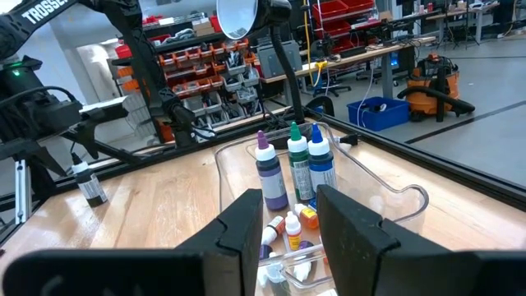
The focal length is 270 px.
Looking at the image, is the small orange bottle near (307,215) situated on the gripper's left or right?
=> right
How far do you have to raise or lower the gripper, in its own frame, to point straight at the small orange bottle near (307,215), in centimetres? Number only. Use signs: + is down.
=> +14.3
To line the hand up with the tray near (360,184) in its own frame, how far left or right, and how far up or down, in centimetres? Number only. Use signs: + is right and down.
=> +13.6, +13.8
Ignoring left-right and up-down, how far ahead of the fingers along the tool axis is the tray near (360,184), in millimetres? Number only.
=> 266
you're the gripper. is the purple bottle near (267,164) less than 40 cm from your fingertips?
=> yes
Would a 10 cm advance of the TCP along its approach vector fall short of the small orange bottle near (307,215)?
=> yes
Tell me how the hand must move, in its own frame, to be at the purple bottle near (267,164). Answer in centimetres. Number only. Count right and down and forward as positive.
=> -0.6, +9.2, +23.8
